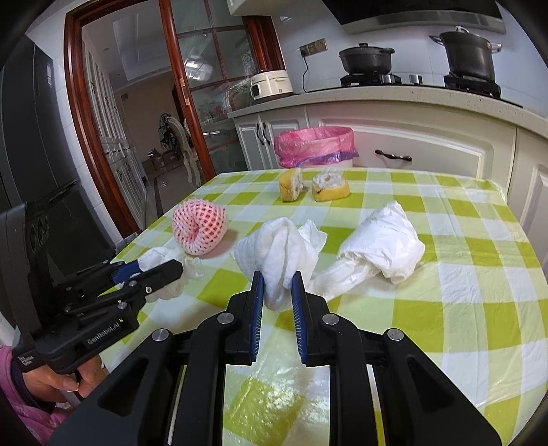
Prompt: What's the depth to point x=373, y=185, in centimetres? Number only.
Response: 39

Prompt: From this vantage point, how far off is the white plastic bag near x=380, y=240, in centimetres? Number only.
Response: 18

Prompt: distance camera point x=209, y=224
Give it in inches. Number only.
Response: 11

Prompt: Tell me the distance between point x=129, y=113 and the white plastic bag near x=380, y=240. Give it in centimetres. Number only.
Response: 579

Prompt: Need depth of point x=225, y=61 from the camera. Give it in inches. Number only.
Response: 49

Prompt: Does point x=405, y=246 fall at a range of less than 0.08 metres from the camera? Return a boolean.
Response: false

